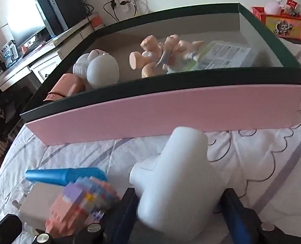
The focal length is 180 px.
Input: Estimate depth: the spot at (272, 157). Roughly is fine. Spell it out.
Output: Four inches
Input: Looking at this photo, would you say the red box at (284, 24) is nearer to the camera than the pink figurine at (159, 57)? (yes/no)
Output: No
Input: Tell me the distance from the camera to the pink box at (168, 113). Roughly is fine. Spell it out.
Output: Six inches
